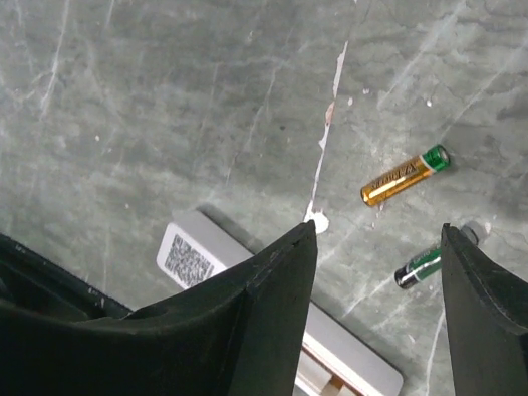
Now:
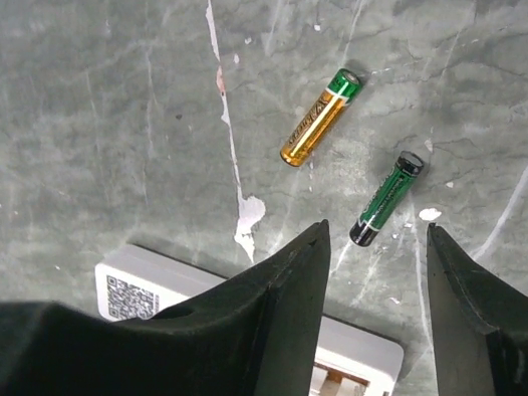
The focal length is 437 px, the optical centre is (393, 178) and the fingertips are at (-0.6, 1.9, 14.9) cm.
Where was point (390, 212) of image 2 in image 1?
[434, 270]
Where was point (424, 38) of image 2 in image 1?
[515, 145]
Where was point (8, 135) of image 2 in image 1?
[129, 87]
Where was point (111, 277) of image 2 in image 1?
[179, 237]
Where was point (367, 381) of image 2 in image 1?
out of view
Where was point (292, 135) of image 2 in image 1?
[376, 180]
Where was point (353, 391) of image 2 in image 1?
out of view
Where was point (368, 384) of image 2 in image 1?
out of view
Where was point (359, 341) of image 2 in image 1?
[368, 360]
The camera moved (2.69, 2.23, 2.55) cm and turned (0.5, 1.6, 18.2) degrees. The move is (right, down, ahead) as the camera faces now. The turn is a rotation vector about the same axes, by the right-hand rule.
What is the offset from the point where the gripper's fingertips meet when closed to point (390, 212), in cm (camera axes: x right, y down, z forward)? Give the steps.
In image 1: (434, 270)
Lens distortion: small
Without the rotation = (434, 270) rotated by (-0.5, -1.6, -18.2) degrees = (449, 258)
Disparity in x = 449 - 390 = 59 px
Pixels from centre = 449 - 393 = 56 px
Depth = (focal length × move right - pixels from centre × move ahead) / disparity = (437 × 2.69 - 56 × 2.55) / 59 = (1175.53 - 142.8) / 59 = 1032.73 / 59 = 17.5 cm
Right of the camera = (x - centre x) × depth / focal length = (390 - 393) × 17.5 / 437 = -0.1 cm
Down from the camera = (y - centre y) × depth / focal length = (212 - 178) × 17.5 / 437 = 1.4 cm
From the fingertips = (right, down, depth) - fingertips = (-0.1, 1.4, 17.5) - (-0.6, 1.9, 14.9) = (0.5, -0.5, 2.6) cm
Between the fingers? no
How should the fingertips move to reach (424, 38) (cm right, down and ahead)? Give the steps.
In image 1: (515, 145)
Lens distortion: small
Without the rotation = (515, 145) rotated by (-0.5, -1.6, -18.2) degrees = (486, 115)
Disparity in y = 115 - 38 = 77 px
Pixels from centre = 115 - 178 = -63 px
Depth = (focal length × move down - pixels from centre × move ahead) / disparity = (437 × 2.23 - (-63) × 2.55) / 77 = (974.51 - (-160.65)) / 77 = 1135.16 / 77 = 14.7 cm
Right of the camera = (x - centre x) × depth / focal length = (424 - 393) × 14.7 / 437 = 1.0 cm
Down from the camera = (y - centre y) × depth / focal length = (38 - 178) × 14.7 / 437 = -4.7 cm
From the fingertips = (right, down, depth) - fingertips = (1.0, -4.7, 14.7) - (-0.6, 1.9, 14.9) = (1.6, -6.6, -0.2) cm
Between the fingers? no
